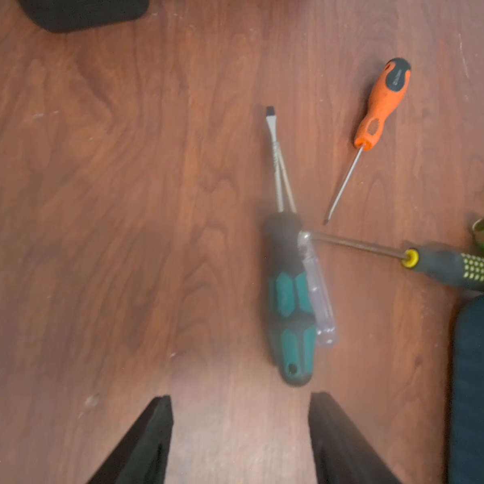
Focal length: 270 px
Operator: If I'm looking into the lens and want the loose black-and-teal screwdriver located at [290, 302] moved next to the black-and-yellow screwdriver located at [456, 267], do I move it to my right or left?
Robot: Left
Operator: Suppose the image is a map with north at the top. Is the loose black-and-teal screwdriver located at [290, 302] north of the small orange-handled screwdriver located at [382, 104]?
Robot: No
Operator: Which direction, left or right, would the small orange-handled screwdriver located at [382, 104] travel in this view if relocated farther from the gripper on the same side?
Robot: Right
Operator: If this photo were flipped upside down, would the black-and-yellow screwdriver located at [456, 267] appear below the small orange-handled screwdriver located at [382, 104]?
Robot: No
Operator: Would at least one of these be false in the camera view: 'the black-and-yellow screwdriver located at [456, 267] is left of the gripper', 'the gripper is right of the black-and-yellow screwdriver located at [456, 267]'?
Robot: Yes
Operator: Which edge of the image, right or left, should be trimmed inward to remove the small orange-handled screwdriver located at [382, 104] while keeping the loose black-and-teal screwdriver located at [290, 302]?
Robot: Right
